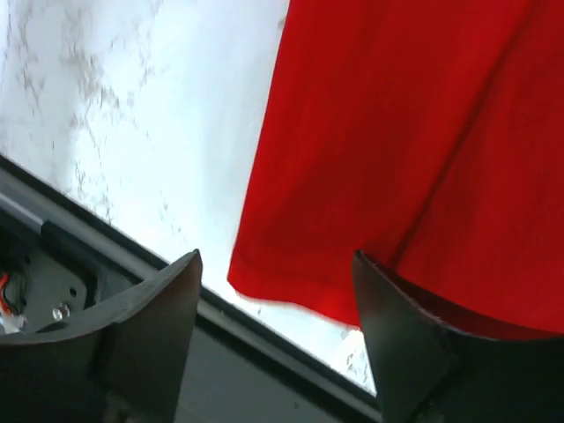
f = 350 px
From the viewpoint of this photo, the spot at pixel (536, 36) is eleven centimetres away.
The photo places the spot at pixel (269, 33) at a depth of fourteen centimetres.
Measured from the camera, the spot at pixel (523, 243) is thirteen centimetres away.
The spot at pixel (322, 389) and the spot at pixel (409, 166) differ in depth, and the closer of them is the spot at pixel (409, 166).
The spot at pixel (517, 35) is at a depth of eleven centimetres.
